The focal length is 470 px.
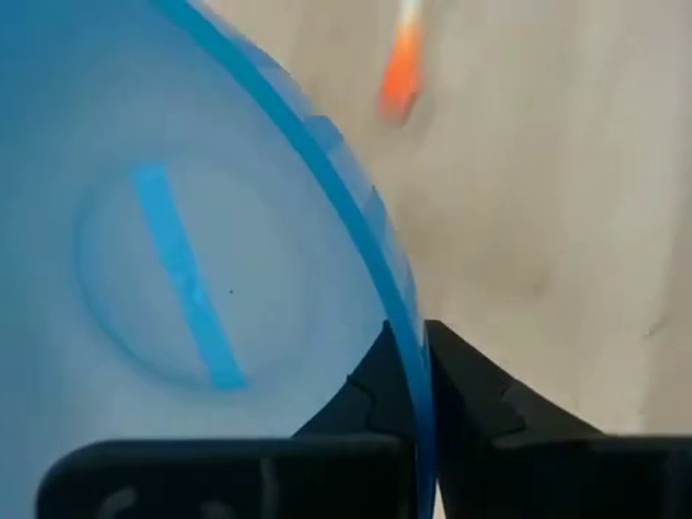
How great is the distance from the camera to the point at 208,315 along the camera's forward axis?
0.474ft

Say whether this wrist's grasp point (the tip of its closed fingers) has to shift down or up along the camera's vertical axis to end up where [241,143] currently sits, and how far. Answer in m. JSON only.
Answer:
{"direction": "up", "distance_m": 0.051}

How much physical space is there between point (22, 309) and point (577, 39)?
0.764 feet

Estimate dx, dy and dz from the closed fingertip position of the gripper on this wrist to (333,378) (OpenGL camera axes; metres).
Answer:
(-0.020, -0.013, -0.023)

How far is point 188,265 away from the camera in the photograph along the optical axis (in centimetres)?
14.2

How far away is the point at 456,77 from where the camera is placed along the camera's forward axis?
0.212 metres

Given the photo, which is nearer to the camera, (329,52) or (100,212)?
(100,212)

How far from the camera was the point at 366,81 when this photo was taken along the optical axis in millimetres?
225

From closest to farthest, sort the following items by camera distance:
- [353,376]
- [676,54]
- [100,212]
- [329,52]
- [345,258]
[353,376], [345,258], [100,212], [676,54], [329,52]

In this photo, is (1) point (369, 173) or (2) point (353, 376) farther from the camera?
(1) point (369, 173)

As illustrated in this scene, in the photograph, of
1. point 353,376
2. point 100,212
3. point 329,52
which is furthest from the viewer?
point 329,52

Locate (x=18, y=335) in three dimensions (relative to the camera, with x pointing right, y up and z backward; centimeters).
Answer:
(-10.0, -2.3, -14.8)

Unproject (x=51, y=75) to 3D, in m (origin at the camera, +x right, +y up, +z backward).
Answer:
(-0.075, 0.047, -0.124)

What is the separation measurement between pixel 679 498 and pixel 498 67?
0.206 m

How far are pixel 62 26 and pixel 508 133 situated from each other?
16.7 centimetres

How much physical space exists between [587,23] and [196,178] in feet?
0.579

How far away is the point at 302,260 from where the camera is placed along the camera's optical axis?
5.12 inches

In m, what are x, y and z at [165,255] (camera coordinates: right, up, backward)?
(-0.054, 0.001, -0.143)

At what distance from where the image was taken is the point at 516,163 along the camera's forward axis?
8.10 inches

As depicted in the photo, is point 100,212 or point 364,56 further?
point 364,56

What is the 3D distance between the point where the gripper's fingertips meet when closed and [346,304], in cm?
2.5

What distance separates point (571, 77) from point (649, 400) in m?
0.145

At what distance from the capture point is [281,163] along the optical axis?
0.403ft

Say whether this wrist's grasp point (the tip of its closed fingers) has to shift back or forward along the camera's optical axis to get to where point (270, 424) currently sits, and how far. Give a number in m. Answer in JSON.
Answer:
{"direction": "forward", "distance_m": 0.034}

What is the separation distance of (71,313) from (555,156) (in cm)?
19.6

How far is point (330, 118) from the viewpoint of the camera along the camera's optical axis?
23.1 cm

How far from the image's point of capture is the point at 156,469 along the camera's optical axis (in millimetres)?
36
